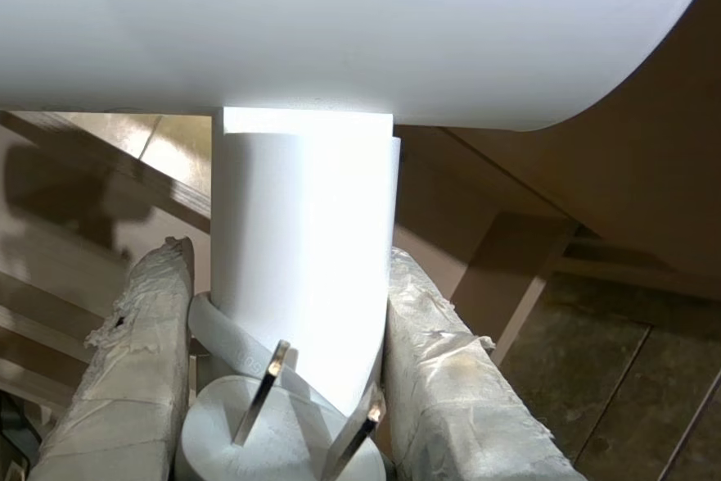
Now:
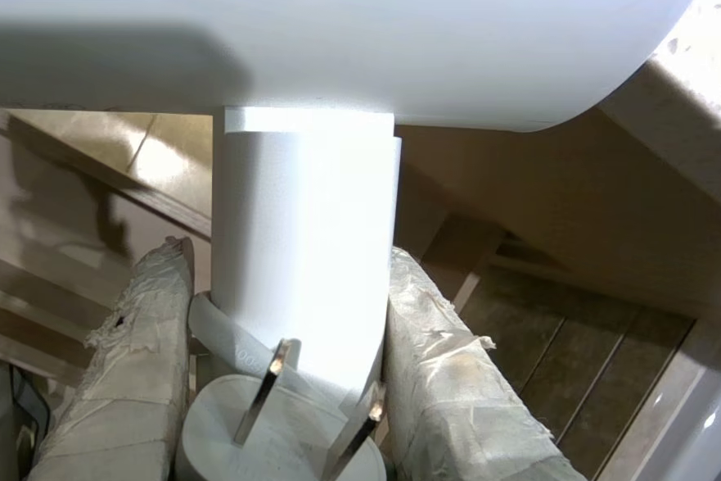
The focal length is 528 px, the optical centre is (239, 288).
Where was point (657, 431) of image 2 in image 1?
out of view
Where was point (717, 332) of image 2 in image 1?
out of view
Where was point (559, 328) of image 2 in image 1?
[644, 339]
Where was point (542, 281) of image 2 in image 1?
[613, 286]
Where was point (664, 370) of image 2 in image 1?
out of view
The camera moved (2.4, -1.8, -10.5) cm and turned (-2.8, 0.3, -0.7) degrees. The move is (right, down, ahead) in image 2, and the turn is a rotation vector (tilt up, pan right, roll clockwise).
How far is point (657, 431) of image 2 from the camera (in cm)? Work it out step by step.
Same point in image 1: out of view, so can't triangulate
Estimated depth ≈ 54.3 cm
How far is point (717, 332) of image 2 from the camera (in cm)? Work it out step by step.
Same point in image 1: out of view, so can't triangulate
Estimated depth ≈ 51.3 cm
